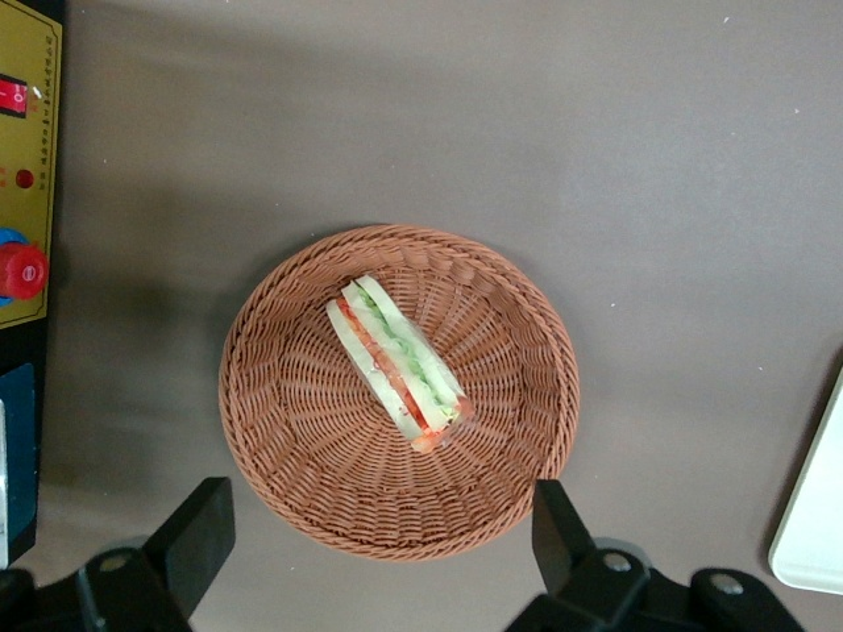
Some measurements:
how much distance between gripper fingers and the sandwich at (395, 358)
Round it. 20 centimeters
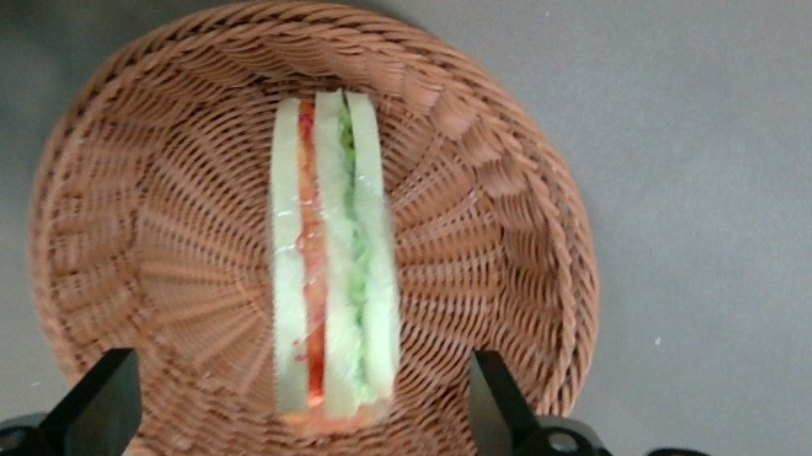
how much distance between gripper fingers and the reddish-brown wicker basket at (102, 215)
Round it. 20 centimeters
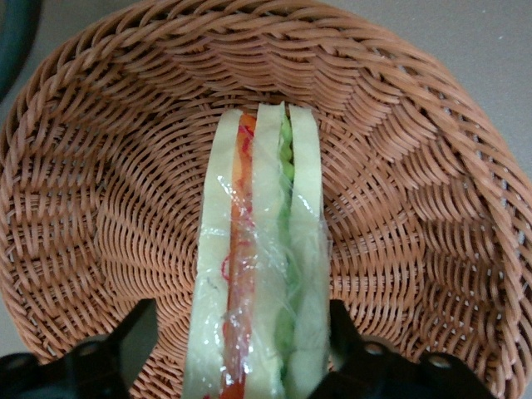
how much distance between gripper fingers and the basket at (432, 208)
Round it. 11 centimeters
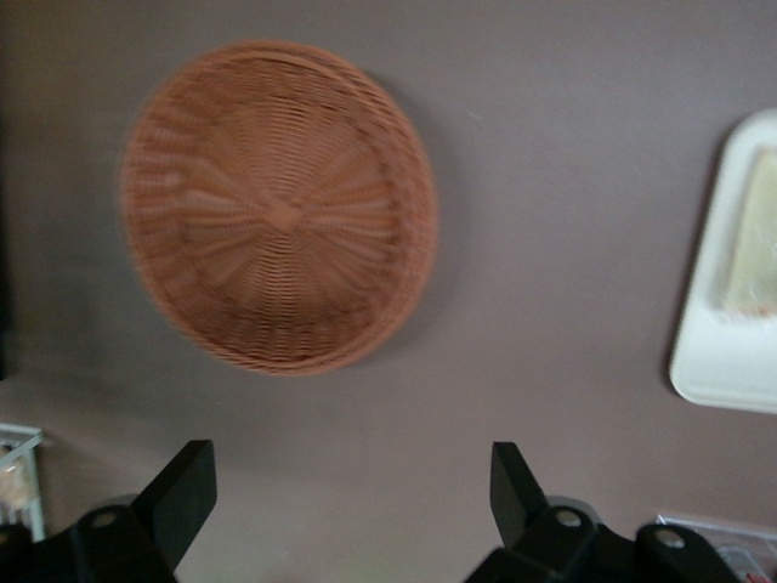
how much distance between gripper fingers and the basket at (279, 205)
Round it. 33 centimeters
